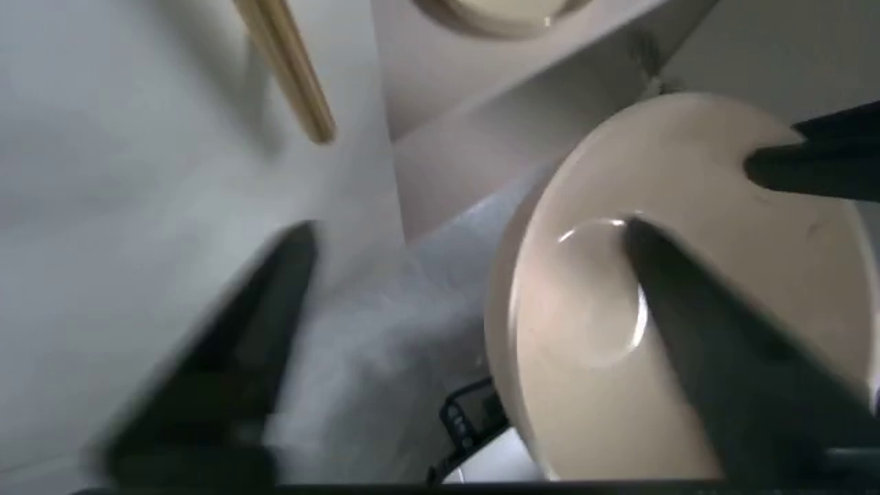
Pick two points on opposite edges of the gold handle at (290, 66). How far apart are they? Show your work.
Actual span ≈ 1.1 cm
Opposite edges: (276, 74), (309, 57)
Span in the image = √((309 - 276)² + (74 - 57)²) = 37 px
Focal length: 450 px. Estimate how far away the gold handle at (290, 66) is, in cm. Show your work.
Distance from the camera = focal length · actual span / span in the image = 450 · 1.1 / 37 = 13.4 cm
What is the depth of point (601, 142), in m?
0.149
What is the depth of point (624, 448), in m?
0.164
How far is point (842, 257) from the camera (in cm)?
15.4
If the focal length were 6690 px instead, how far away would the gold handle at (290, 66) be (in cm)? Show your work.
Distance from the camera = focal length · actual span / span in the image = 6690 · 1.1 / 37 = 198.9 cm
